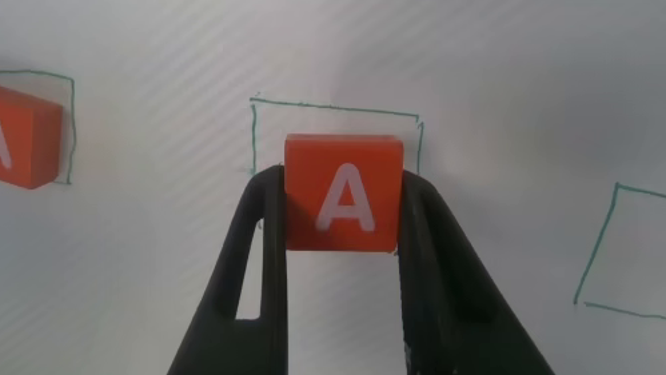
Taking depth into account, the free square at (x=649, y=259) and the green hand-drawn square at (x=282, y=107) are 14 cm apart.
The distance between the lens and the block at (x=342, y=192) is 11 cm.
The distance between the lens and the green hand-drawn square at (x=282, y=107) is 15 cm.
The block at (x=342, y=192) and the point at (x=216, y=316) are 5 cm apart.
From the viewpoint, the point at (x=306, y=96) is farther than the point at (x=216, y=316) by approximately 7 cm.
